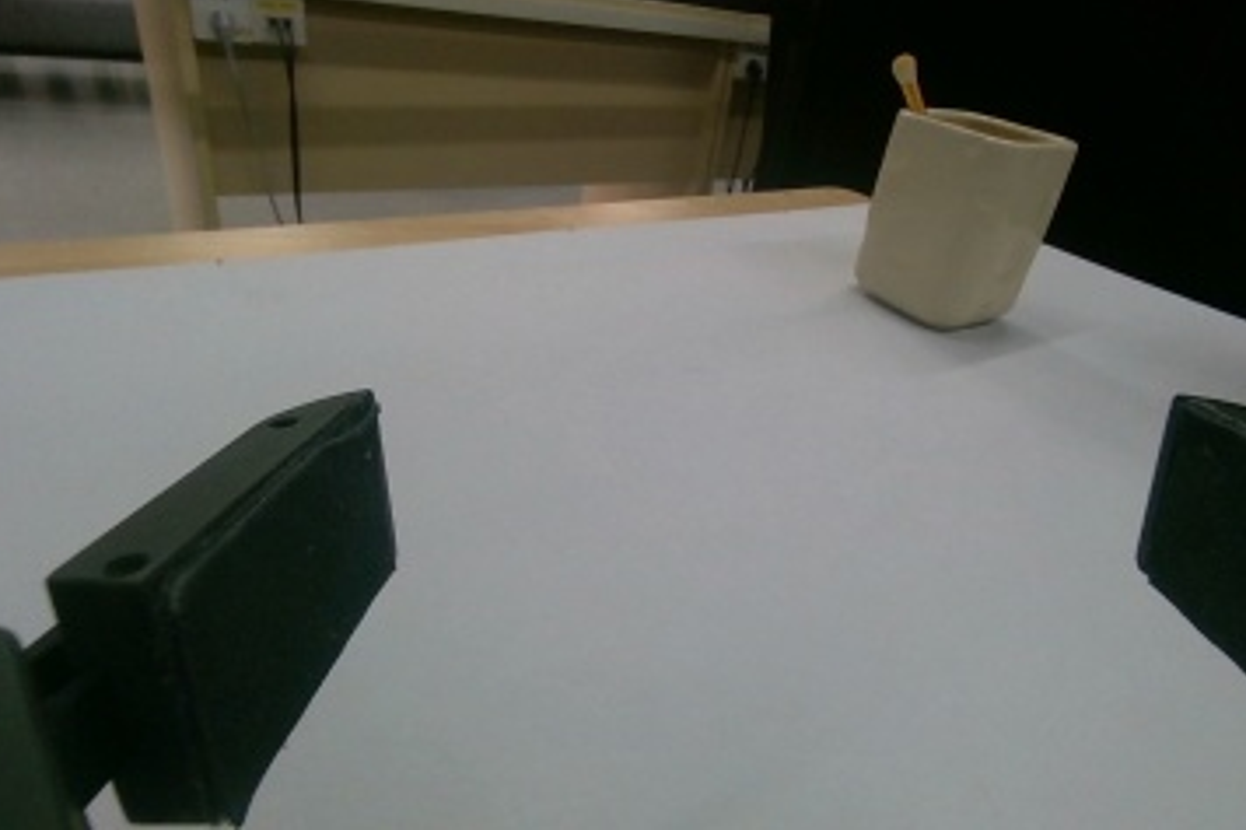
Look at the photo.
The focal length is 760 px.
the cup seen at [971, 176] physical width - 10 centimetres.
the cup seen at [971, 176] distance from lens - 40 centimetres.
